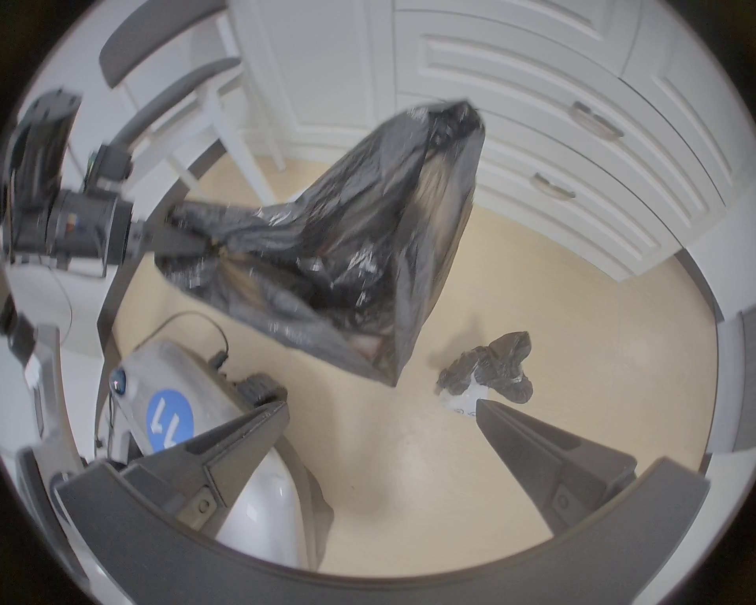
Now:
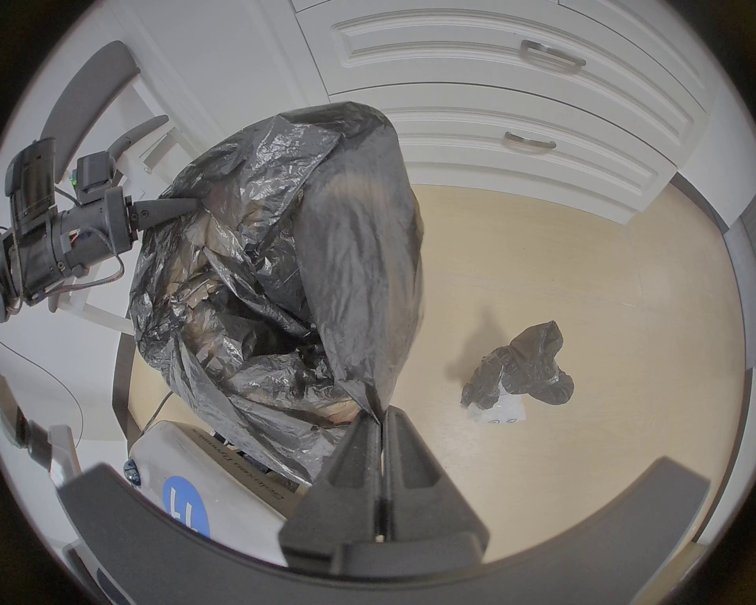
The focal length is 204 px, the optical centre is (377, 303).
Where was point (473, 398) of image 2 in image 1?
[447, 382]
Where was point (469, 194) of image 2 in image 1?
[489, 216]
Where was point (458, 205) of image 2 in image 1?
[477, 222]
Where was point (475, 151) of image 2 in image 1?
[504, 181]
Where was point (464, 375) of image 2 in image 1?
[443, 365]
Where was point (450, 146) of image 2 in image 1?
[484, 170]
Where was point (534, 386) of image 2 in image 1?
[499, 382]
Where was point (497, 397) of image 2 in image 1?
[468, 385]
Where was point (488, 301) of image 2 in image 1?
[478, 310]
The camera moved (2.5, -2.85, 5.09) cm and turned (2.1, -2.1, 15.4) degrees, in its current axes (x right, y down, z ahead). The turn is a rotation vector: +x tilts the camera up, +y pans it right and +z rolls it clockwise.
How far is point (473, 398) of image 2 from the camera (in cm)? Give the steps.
In image 1: (447, 382)
Lens distortion: too large to triangulate
Depth ≈ 25.3 cm
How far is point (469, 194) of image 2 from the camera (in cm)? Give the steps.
In image 1: (489, 216)
Lens distortion: too large to triangulate
Depth ≈ 45.5 cm
